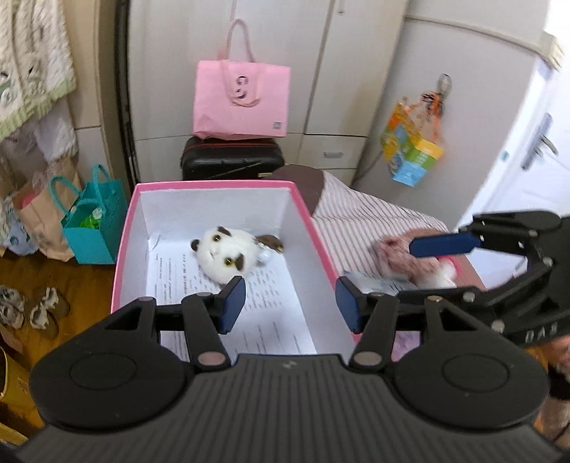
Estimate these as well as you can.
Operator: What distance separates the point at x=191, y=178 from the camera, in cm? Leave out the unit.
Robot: 82.5
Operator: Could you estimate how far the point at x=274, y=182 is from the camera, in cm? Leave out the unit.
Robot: 33.8
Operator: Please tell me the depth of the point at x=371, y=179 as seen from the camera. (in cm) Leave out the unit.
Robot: 128.3
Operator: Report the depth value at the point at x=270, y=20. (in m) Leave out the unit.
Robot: 0.724
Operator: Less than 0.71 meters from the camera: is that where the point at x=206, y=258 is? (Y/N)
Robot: Y
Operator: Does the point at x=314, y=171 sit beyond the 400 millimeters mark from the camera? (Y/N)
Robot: Y
